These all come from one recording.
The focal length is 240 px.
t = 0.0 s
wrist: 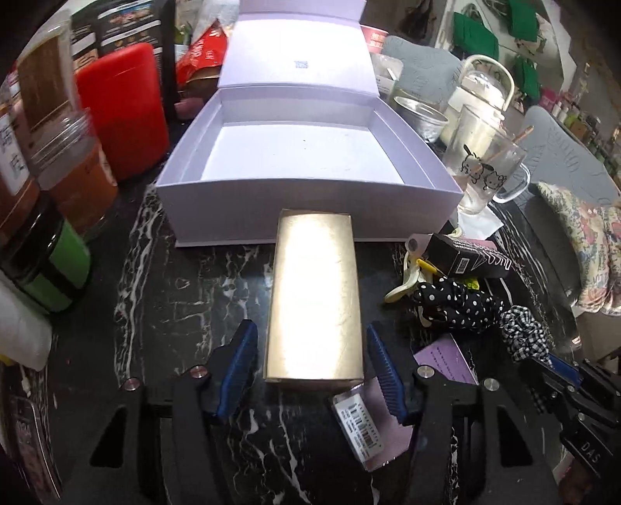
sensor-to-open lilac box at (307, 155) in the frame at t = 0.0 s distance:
24.1 centimetres
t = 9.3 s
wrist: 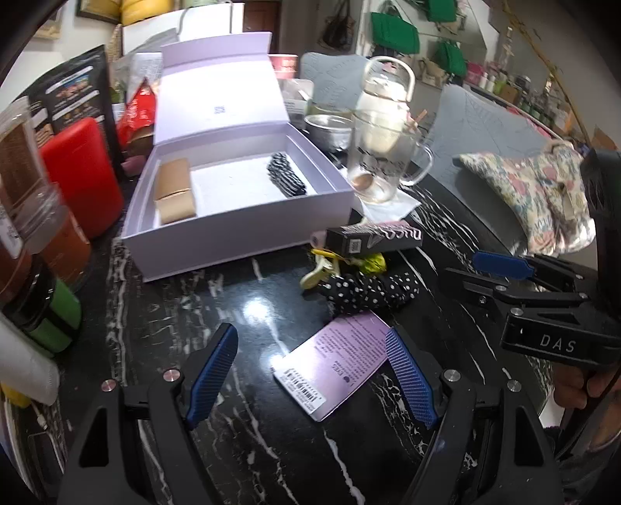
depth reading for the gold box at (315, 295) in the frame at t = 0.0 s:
11.5 centimetres
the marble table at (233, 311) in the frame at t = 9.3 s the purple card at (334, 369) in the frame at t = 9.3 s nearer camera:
the purple card
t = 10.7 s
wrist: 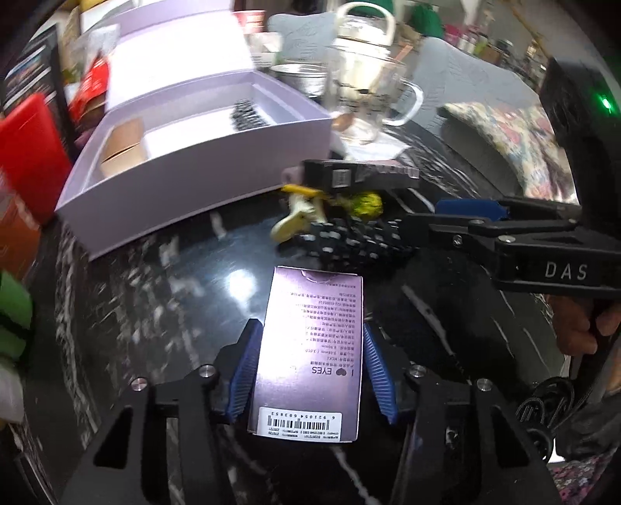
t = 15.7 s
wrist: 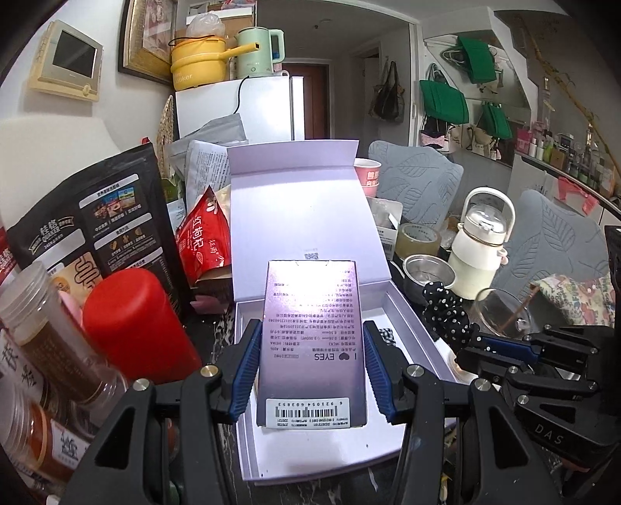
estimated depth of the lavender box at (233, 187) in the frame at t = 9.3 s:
29.8 centimetres
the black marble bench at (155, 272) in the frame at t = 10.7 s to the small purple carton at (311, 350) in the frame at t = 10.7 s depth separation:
2.9 centimetres
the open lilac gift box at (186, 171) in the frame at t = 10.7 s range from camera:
13.4 centimetres
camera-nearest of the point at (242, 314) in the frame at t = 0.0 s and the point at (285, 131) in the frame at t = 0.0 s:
the point at (242, 314) in the frame at t = 0.0 s
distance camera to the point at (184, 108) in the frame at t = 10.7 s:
25.0 centimetres
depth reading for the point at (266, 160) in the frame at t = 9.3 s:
35.3 centimetres
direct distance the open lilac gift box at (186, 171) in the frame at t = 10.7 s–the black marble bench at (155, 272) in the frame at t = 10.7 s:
7.1 centimetres
